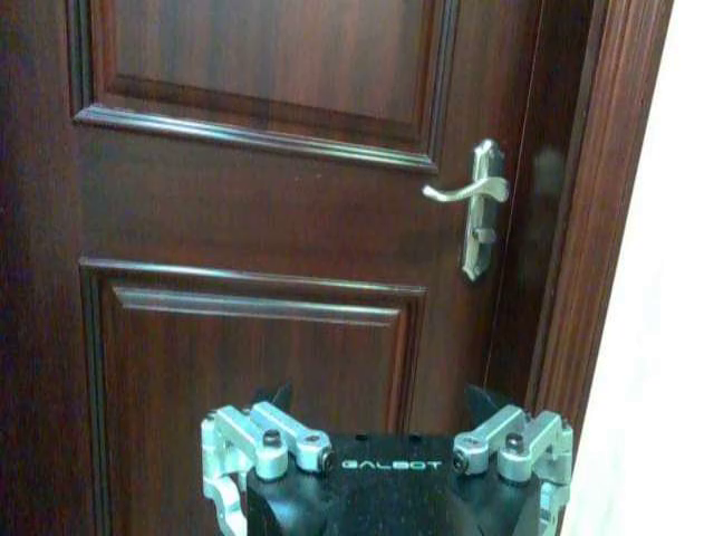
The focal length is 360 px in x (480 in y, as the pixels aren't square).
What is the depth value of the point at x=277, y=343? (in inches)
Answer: about 19.8 in
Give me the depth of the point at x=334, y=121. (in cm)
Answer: about 46.1 cm
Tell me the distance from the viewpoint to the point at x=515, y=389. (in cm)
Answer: about 48.7 cm
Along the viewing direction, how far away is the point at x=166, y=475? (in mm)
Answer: about 517 mm
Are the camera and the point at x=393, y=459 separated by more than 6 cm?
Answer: yep
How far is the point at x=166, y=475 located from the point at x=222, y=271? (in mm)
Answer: about 244 mm
